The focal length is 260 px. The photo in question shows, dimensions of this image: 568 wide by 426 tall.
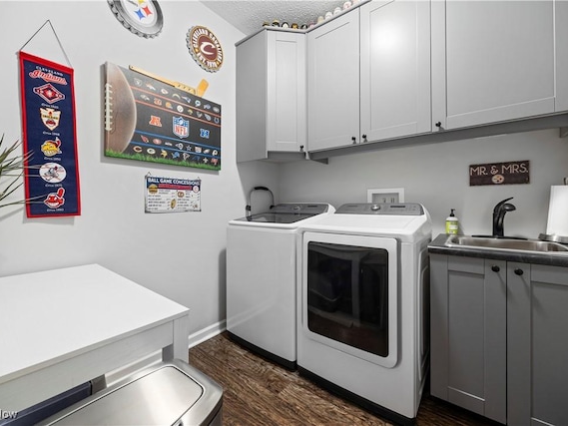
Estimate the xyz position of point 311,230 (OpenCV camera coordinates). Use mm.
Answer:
(176, 115, 1621)

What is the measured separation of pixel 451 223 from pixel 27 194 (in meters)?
2.53

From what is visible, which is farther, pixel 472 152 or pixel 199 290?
pixel 199 290

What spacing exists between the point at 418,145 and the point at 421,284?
0.97 m

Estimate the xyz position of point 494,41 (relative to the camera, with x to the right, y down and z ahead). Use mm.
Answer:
(1129, -921, 1385)

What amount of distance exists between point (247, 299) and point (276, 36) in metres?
2.14

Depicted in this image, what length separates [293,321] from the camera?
1.70m

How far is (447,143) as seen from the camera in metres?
1.87

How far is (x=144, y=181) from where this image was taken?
5.74 feet

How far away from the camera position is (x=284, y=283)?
173 cm

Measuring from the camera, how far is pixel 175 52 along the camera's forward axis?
191cm

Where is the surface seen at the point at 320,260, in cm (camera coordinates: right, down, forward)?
(22, 29, 156)

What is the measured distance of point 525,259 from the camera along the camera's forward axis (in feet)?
3.88

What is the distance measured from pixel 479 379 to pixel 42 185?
8.12 ft

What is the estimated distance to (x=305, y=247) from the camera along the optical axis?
1.63m

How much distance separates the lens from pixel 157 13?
1.80 meters

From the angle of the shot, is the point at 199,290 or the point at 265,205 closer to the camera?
the point at 199,290

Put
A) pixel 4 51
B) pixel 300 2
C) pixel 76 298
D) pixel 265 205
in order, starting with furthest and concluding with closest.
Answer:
pixel 265 205, pixel 300 2, pixel 4 51, pixel 76 298

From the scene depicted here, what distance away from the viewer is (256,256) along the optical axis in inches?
73.8

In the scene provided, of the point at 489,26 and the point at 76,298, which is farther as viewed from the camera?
the point at 489,26

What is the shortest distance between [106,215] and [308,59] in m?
1.90

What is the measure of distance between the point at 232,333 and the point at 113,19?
235 centimetres

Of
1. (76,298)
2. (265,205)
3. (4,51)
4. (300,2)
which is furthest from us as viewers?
(265,205)
